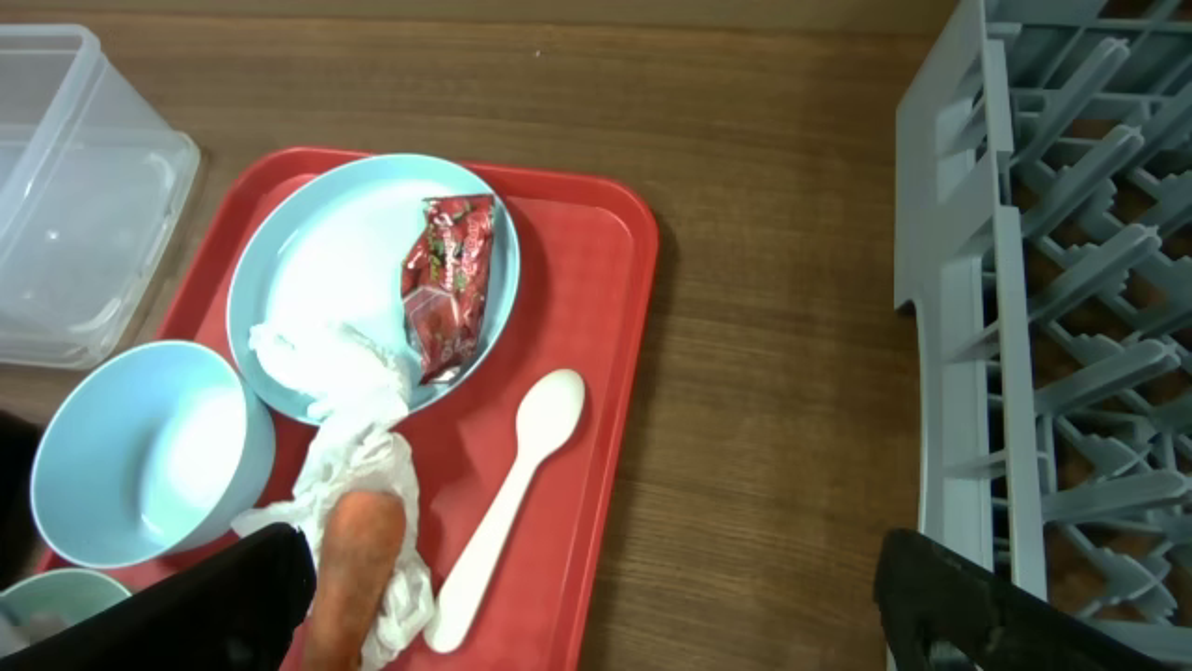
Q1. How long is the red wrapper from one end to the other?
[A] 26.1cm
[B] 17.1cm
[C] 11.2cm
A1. C

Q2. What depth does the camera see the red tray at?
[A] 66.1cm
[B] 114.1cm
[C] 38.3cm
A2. C

